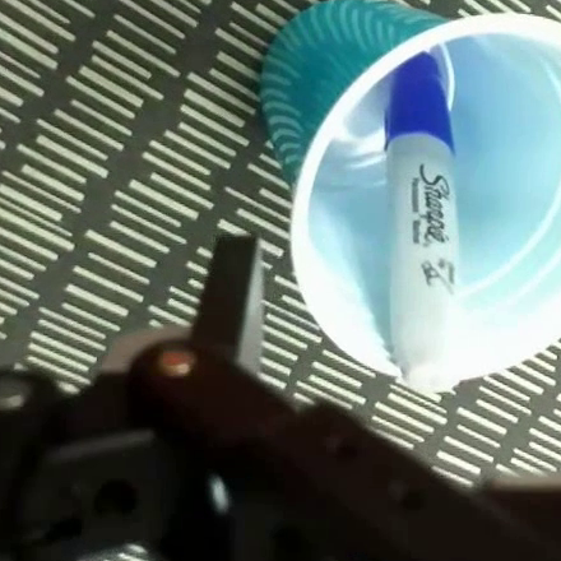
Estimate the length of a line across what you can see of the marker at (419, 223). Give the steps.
Real size: about 1.8 cm
Edges: (392, 224), (456, 222)
Apparent size = sqrt((456 - 392)^2 + (224 - 222)^2) = 64 px
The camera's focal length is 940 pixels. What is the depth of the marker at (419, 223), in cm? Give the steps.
Distance = focal length * real size / apparent size = 940 * 1.8 / 64 = 26.4 cm
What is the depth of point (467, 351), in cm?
23.8
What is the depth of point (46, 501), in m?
0.10
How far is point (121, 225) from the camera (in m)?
0.33
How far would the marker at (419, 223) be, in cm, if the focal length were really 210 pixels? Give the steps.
Distance = focal length * real size / apparent size = 210 * 1.8 / 64 = 5.9 cm
